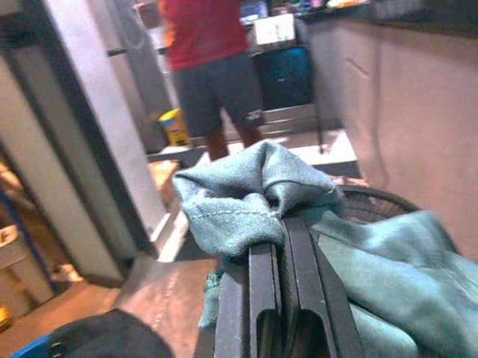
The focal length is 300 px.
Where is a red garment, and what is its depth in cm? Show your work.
Position in the image: (195, 19)
Edges: (167, 35), (239, 22)
Size in pixels = √((239 - 167)² + (35 - 22)²) = 73 px
Real size ≈ 27.1 cm
Depth = focal length · real size / size in pixels = 300 · 27.1 / 73 = 111.4 cm
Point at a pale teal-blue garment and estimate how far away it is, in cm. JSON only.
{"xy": [412, 291], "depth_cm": 9.3}
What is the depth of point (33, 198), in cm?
108.9
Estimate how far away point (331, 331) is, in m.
0.064
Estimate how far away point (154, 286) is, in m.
1.149
